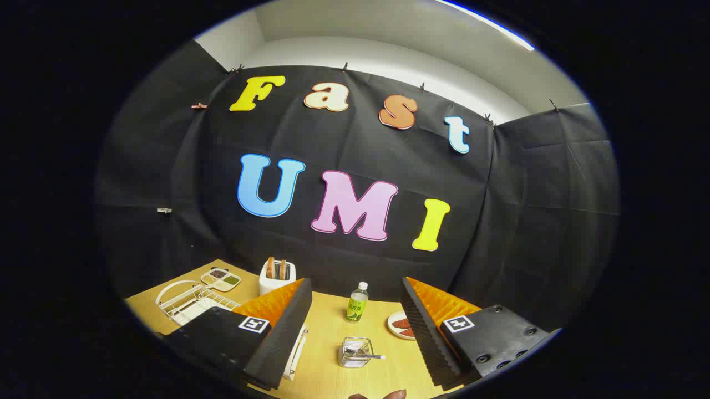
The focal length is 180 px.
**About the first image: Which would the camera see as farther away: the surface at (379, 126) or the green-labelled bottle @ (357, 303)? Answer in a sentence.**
The surface at (379, 126) is the farther one.

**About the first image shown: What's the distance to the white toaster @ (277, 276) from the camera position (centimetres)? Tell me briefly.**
52.9 cm from the camera.

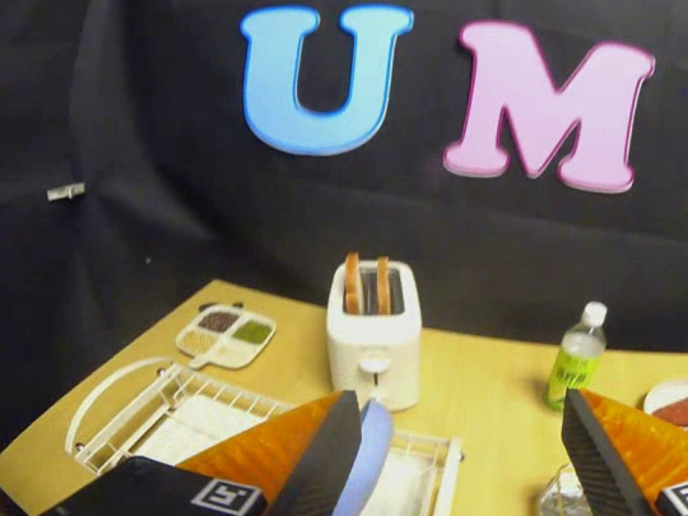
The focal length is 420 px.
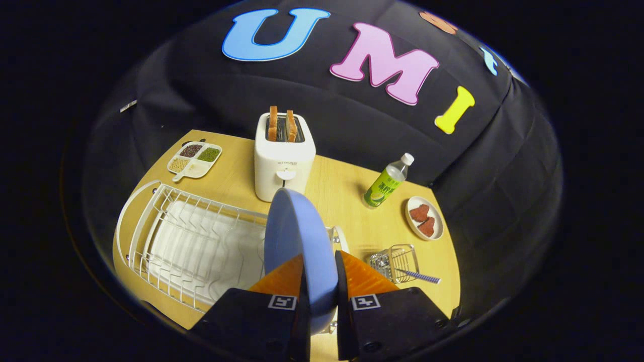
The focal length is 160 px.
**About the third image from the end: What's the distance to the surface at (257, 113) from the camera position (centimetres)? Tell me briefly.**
Looks like 72.0 cm.

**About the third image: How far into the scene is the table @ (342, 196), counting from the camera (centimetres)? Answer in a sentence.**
That's 47.1 cm.

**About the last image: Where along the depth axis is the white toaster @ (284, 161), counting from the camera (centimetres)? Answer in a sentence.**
I'd say 28.5 cm.

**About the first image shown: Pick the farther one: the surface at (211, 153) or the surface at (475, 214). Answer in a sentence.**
I think the surface at (475, 214).

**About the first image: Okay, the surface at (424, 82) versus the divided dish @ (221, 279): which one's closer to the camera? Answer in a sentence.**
The divided dish @ (221, 279) sits closer.

